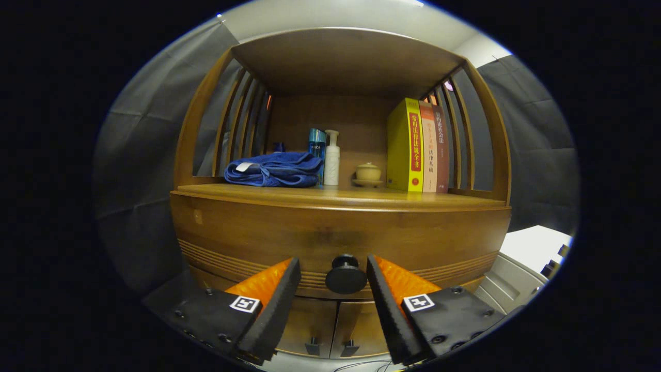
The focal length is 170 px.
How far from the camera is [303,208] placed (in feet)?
0.610

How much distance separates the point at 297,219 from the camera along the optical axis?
0.187 metres

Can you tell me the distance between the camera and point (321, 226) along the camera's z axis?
0.187 meters

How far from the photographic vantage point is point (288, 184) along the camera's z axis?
0.310m

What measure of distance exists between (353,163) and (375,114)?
9.11 inches

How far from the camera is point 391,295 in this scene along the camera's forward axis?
0.263 feet

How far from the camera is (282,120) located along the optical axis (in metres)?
0.555

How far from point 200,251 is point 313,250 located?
0.645 feet

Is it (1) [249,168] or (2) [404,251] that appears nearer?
(2) [404,251]

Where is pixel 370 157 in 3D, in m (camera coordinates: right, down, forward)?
(0.122, -0.136, 0.555)

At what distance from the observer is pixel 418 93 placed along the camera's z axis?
1.470 ft

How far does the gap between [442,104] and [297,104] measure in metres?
0.511

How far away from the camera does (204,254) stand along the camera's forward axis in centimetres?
19.3

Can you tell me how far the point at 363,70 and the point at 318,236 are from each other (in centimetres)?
51.3

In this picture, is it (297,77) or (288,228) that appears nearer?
(288,228)

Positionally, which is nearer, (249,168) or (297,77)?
(249,168)

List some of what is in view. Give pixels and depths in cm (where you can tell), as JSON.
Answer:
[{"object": "white pump bottle", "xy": [331, 165], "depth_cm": 51.4}, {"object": "small lidded ceramic cup", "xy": [368, 173], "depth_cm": 47.9}, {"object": "wooden countertop", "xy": [341, 196]}, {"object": "teal bottle", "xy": [316, 144], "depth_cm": 48.3}, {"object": "round dark knob", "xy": [346, 275]}]

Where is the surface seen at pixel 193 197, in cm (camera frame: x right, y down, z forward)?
(-21.5, 0.7, 19.0)
